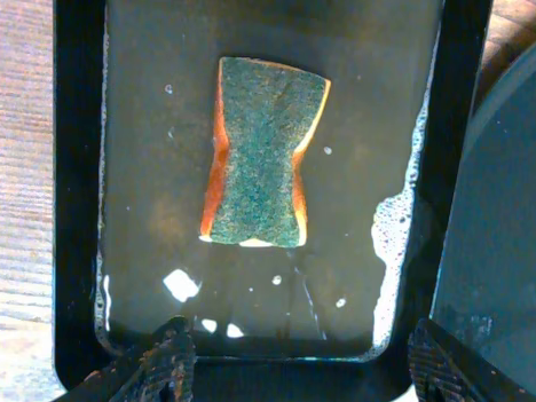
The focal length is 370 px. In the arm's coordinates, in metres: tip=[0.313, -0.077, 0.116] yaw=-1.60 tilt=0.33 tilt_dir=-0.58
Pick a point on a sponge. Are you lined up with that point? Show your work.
Sponge: at (272, 95)
Spot straight below the gripper: (266, 240)
Gap right in the image ~ 0.003 m
Gap up in the image ~ 0.071 m
Image right, in the arm's axes = (cos(yaw), sin(yaw)) = (cos(-1.60), sin(-1.60)) = (-0.029, -1.000)
Image up, in the arm's axes = (-sin(yaw), cos(yaw)) = (1.000, -0.029)
Move = gap right * image right + gap up * image up = 0.003 * (-0.029, -1.000) + 0.071 * (1.000, -0.029) = (0.071, -0.005) m
Goal = tip + move = (0.313, -0.077) + (0.071, -0.005) = (0.384, -0.082) m
Distance to move = sqrt(0.071**2 + (-0.005)**2) = 0.071 m
Lined up (within 0.02 m)? 0.071 >= 0.02, so no
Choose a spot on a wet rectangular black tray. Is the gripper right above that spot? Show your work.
Wet rectangular black tray: at (234, 381)
Spot straight below the gripper: (266, 240)
Gap right in the image ~ -0.019 m
Gap up in the image ~ -0.083 m
Image right, in the arm's axes = (cos(yaw), sin(yaw)) = (cos(-1.60), sin(-1.60)) = (-0.029, -1.000)
Image up, in the arm's axes = (-sin(yaw), cos(yaw)) = (1.000, -0.029)
Move = gap right * image right + gap up * image up = -0.019 * (-0.029, -1.000) + (-0.083) * (1.000, -0.029) = (-0.082, 0.021) m
Goal = tip + move = (0.313, -0.077) + (-0.082, 0.021) = (0.231, -0.056) m
Distance to move = sqrt((-0.082)**2 + 0.021**2) = 0.085 m
Lined up (within 0.02 m)? 0.085 >= 0.02, so no
